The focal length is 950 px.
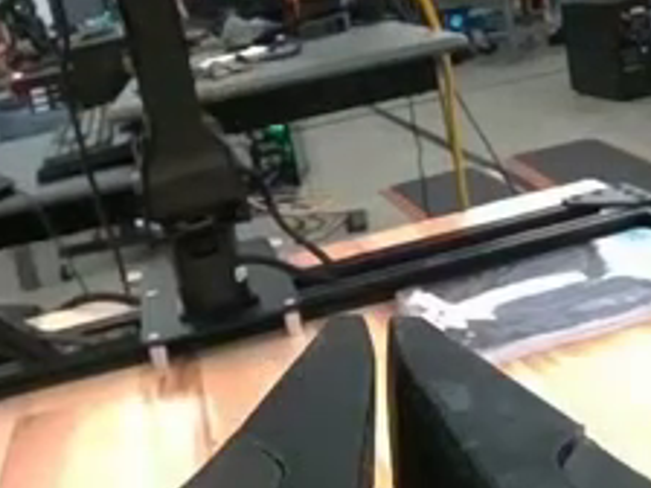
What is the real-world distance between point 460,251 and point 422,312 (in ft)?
0.35

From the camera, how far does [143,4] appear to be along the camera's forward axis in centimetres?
63.2

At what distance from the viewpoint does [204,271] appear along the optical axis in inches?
29.09

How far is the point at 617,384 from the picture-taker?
1.877ft

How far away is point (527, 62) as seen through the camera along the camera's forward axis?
17.571 ft

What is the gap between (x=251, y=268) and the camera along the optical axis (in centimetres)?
81.5

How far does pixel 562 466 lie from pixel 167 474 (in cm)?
53.3

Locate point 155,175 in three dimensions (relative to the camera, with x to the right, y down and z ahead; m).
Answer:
(-0.124, -0.050, 0.680)

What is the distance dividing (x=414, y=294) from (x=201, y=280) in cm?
16.6

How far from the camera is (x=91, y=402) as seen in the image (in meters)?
0.69

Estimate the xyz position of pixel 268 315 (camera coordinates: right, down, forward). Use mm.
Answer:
(-44, 54, 737)

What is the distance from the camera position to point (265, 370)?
0.69m

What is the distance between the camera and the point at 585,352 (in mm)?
620

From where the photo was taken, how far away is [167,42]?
0.65m

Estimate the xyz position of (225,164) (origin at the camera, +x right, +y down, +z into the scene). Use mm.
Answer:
(-75, -60, 695)
